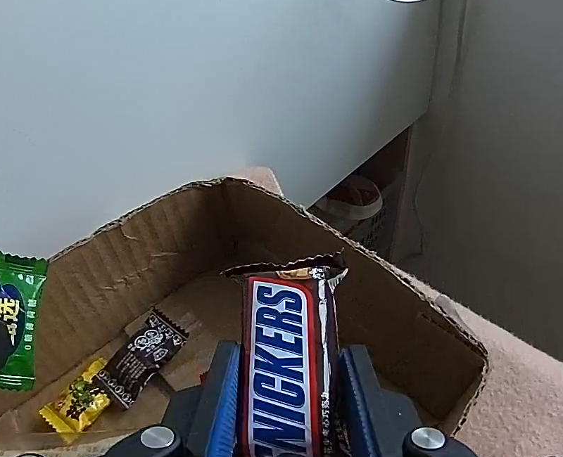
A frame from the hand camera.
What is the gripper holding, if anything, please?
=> It is holding a Snickers bar between its fingers.
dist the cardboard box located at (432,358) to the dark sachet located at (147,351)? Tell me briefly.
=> Straight line: 0.133 m.
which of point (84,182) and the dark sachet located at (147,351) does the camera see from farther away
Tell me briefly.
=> Point (84,182) lies farther out.
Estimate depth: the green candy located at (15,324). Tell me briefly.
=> The green candy located at (15,324) sits about 0.115 m away.
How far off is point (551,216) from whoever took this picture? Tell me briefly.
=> 0.565 m or so.
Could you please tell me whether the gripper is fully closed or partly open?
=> The gripper is partly open, with its fingers on either side of an object.
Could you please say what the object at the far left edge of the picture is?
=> It is a green packet with a crimped edge, partly cut off by the edge of the photo.
